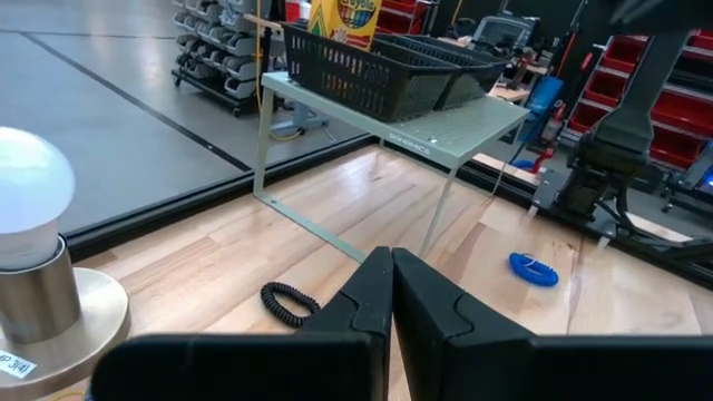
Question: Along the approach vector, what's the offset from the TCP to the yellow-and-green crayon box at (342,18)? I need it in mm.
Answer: 283 mm

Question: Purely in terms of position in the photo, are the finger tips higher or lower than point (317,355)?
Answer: Higher

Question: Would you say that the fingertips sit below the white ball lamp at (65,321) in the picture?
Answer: No

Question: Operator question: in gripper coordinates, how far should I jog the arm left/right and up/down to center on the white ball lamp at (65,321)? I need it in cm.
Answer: 20.5 cm to the left, 9.8 cm down

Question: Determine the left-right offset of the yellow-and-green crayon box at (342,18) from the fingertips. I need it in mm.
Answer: 27 mm to the left

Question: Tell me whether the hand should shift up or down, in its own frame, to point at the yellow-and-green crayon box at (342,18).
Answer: Up

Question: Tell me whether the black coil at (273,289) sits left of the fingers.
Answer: Yes

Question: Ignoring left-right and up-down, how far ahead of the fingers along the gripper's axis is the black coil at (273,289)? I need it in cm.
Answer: 18.2 cm

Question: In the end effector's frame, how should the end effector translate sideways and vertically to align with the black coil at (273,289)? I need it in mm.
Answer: 88 mm to the left, 127 mm down

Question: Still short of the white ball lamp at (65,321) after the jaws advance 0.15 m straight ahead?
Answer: No

